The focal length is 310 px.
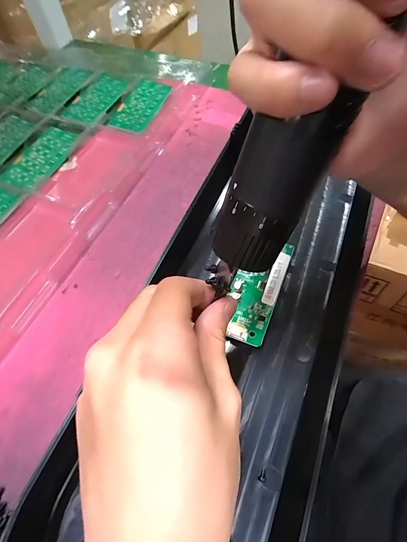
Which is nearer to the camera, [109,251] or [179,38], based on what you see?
[109,251]

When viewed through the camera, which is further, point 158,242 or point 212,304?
point 158,242

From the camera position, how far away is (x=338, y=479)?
0.310 metres

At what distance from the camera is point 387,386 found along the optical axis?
375mm

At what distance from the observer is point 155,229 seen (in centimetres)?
29.4

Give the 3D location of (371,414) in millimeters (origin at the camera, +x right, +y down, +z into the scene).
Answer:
(195, 166, 355)

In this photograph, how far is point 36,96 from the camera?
426 millimetres

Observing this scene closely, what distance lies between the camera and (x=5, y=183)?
333 millimetres

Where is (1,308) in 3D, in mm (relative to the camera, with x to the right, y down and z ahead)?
(-169, 32, 256)

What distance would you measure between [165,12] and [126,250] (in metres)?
1.458

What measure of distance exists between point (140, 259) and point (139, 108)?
0.736ft

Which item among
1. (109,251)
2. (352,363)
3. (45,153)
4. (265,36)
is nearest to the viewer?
(265,36)

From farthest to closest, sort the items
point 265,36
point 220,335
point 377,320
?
point 377,320 → point 220,335 → point 265,36

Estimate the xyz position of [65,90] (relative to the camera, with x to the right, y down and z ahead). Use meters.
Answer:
(-0.194, -0.254, 0.429)

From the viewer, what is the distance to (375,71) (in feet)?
0.278

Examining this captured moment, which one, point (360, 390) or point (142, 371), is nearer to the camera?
point (142, 371)

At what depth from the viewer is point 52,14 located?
498 millimetres

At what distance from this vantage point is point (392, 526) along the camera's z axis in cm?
28.0

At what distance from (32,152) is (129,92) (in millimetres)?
149

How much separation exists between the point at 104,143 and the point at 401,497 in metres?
0.482

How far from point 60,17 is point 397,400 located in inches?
29.89

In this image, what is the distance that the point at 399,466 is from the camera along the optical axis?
302 millimetres

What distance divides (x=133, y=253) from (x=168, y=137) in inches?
6.50
